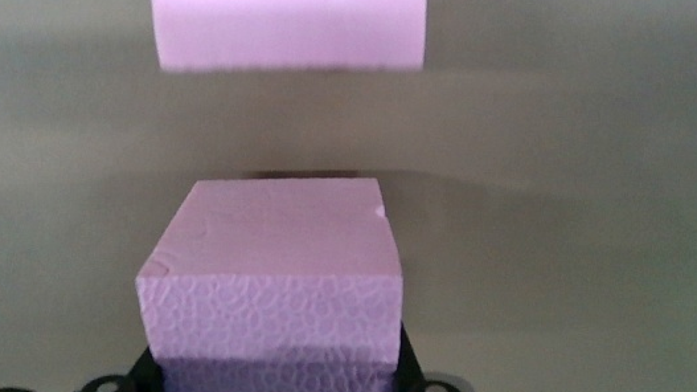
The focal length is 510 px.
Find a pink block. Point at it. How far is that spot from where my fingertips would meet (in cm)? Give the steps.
Where the fingertips would meet: at (285, 357), depth ≈ 16.4 cm
Pink block: at (270, 280), depth ≈ 11.2 cm
Ahead = object depth - fingertip depth = 11.2 - 16.4 = -5.2 cm
Right of the fingertips ≈ 0.0 cm
Down from the fingertips ≈ -3.7 cm
Total distance = sqrt(ahead^2 + right^2 + down^2) = sqrt((-5.2)^2 + 0.0^2 + (-3.7)^2) = 6.4 cm
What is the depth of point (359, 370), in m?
0.120
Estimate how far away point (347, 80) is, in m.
0.171
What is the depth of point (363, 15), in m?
0.158
